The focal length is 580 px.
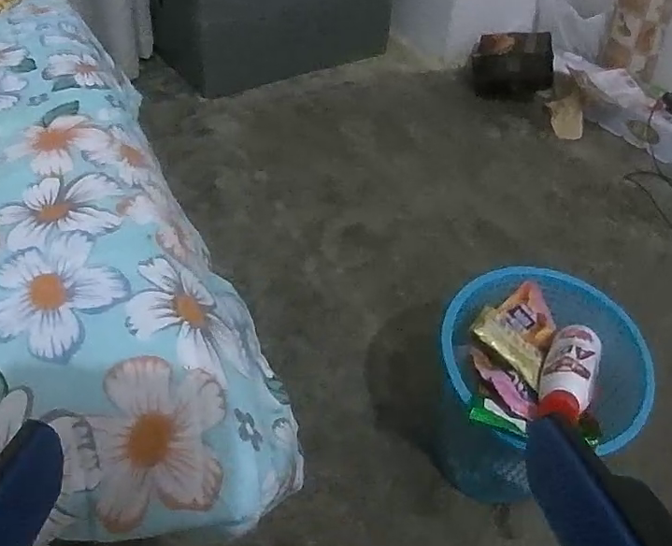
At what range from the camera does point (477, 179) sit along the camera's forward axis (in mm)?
1159

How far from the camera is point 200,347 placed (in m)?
0.234

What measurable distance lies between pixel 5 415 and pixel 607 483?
0.649ft

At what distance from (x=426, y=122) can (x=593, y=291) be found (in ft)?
2.457

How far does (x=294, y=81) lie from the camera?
54.86 inches

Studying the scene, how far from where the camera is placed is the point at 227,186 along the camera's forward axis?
108.1 cm

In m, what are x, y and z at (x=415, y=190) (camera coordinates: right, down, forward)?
(0.156, -0.161, 1.117)

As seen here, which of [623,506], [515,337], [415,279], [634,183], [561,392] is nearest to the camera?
[623,506]

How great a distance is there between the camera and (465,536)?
0.656 meters

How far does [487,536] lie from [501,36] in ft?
4.086

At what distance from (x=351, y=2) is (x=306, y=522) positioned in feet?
3.989

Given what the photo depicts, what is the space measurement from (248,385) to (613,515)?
7.57 inches

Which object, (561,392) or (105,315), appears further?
(561,392)

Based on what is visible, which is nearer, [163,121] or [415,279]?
[415,279]

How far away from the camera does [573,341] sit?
61.9 centimetres

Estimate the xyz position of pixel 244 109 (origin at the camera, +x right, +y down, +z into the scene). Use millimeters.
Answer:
(-209, -377, 1285)

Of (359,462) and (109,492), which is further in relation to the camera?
(359,462)

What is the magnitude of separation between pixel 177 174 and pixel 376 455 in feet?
2.233

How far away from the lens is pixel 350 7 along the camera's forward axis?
53.64 inches

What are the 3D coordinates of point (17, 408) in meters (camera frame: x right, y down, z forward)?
(-0.119, 0.052, 0.189)

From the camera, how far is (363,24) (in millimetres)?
1428

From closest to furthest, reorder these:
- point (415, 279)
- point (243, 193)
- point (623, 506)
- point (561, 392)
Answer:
1. point (623, 506)
2. point (561, 392)
3. point (415, 279)
4. point (243, 193)

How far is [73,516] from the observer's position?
0.187 m
